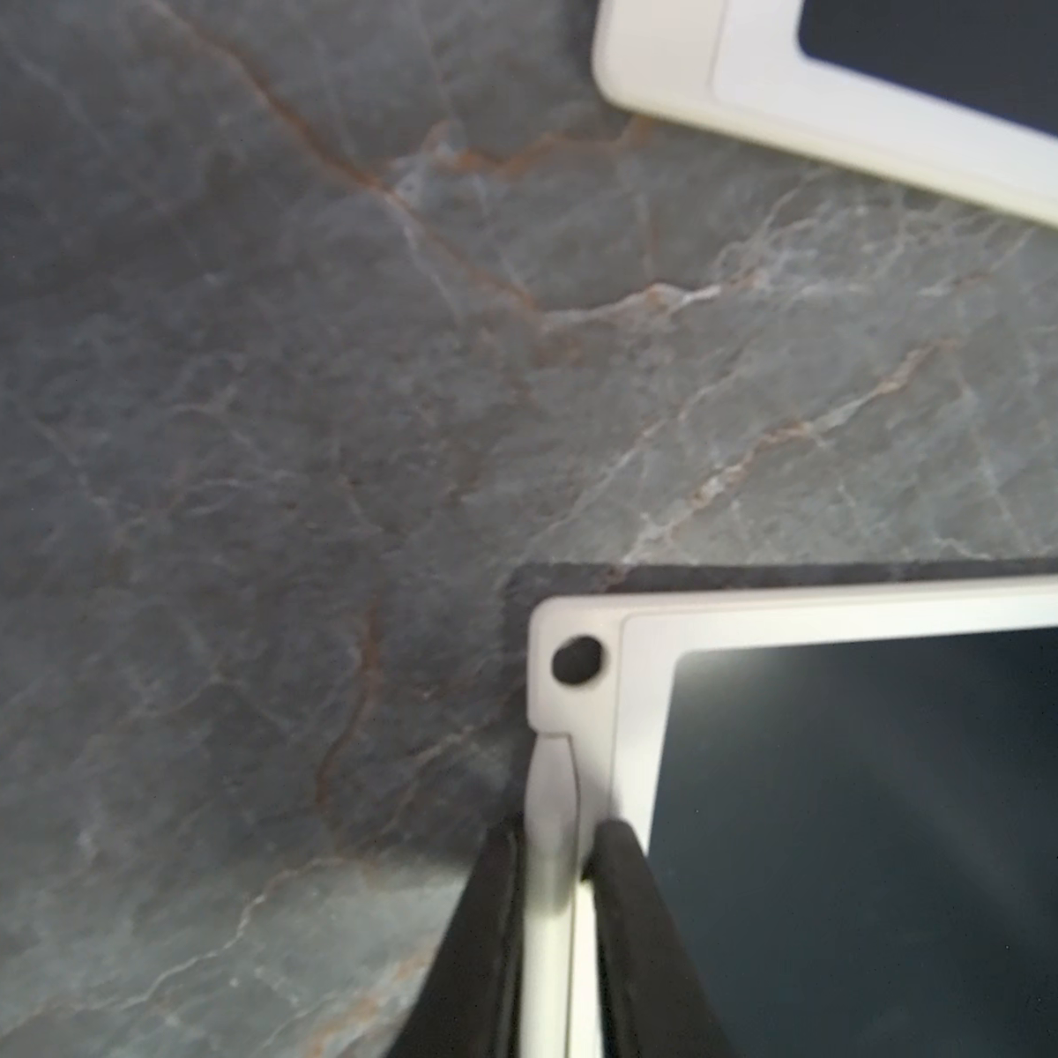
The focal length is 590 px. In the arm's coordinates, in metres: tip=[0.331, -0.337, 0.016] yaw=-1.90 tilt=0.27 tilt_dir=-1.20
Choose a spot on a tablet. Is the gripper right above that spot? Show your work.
Tablet: at (1006, 817)
Spot straight below the gripper: (541, 856)
Offset right in the image: about 0.085 m
Offset up in the image: about -0.004 m
Image right, in the arm's axes = (cos(yaw), sin(yaw)) = (cos(-1.90), sin(-1.90)) = (-0.323, -0.946)
Image up, in the arm's axes = (-sin(yaw), cos(yaw)) = (0.946, -0.323)
Move = offset right * image right + offset up * image up = 0.085 * (-0.323, -0.946) + (-0.004) * (0.946, -0.323) = (-0.031, -0.079) m
New position = tip + move = (0.331, -0.337) + (-0.031, -0.079) = (0.300, -0.416) m
Distance to move = sqrt((-0.031)^2 + (-0.079)^2) = 0.085 m
Lined up (within 0.02 m)? 0.085 >= 0.02, so no
